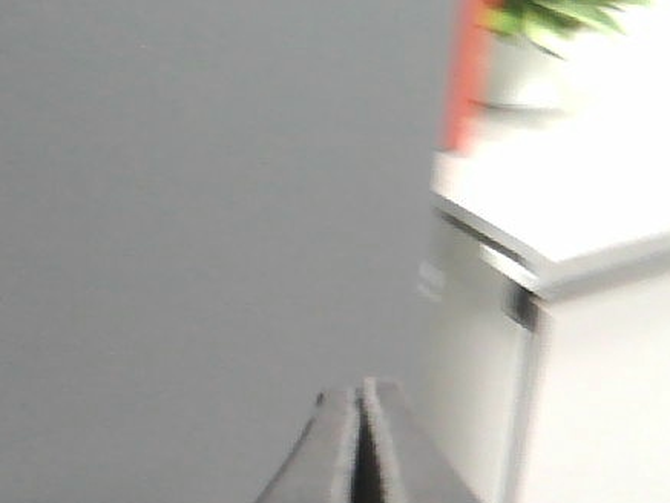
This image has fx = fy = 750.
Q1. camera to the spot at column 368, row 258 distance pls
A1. approx. 0.485 m

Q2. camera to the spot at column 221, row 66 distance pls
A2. approx. 0.388 m

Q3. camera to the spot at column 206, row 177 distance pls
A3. approx. 0.405 m

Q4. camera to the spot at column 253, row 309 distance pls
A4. approx. 0.450 m

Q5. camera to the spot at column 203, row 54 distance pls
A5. approx. 0.380 m

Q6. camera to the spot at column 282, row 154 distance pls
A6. approx. 0.424 m

